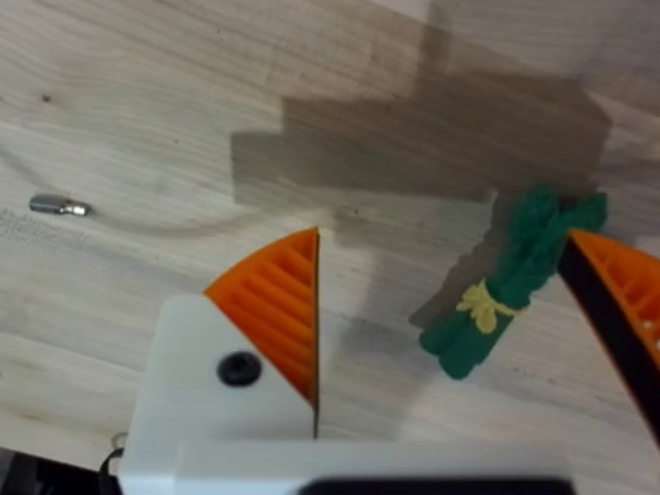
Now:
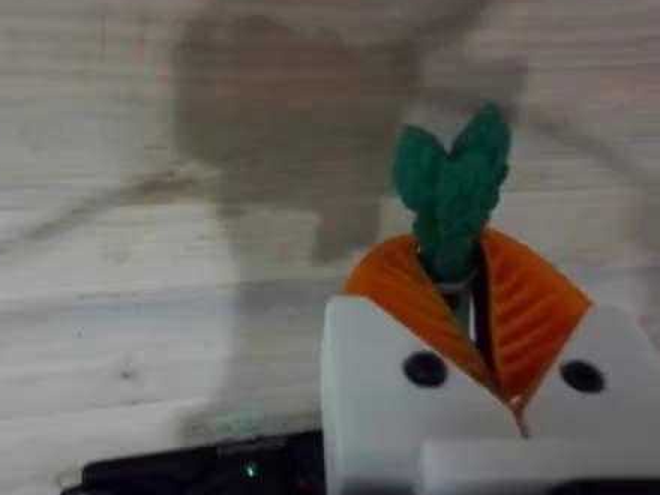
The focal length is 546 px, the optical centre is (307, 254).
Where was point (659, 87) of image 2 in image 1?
out of view
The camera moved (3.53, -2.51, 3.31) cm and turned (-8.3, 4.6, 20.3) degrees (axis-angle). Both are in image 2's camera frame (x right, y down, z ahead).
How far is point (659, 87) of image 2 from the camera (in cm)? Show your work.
Match in image 1: out of view, so can't triangulate
Depth by eye ≈ 20.9 cm
